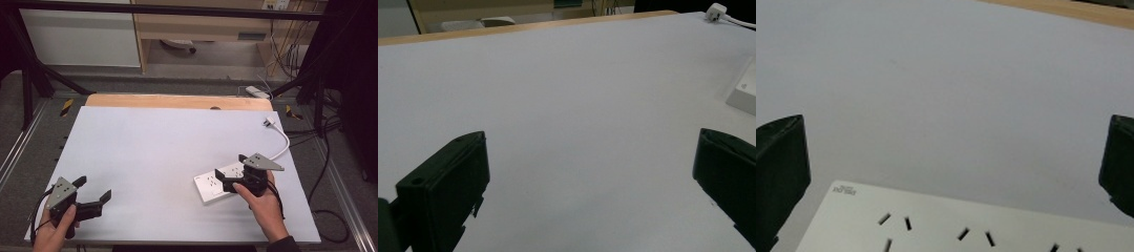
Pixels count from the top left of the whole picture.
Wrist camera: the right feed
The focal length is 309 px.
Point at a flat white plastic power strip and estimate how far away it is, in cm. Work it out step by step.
Position in the image: (980, 235)
Edges: (809, 227), (1131, 227)
Apparent size = 1131 - 809 = 322 px
Real size ≈ 16.9 cm
Depth = focal length · real size / apparent size = 309 · 16.9 / 322 = 16.2 cm
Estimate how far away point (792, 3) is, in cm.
49.6
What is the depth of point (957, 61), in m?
0.321
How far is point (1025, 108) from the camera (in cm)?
25.9
